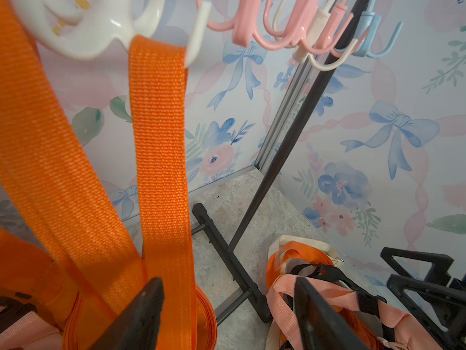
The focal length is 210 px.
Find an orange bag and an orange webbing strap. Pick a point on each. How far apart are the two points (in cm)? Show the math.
Orange bag: at (20, 151), depth ≈ 7.6 cm
Orange webbing strap: at (157, 72), depth ≈ 9.0 cm
Gap in the image plane ≈ 5.6 cm
Depth gap = 9.0 − 7.6 = 1.4 cm
Distance = √(gap in the image plane² + depth gap²) = √(5.6² + 1.4²) = 5.8 cm
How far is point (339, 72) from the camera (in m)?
0.585
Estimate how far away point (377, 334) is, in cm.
45.4
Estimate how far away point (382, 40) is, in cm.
49.9
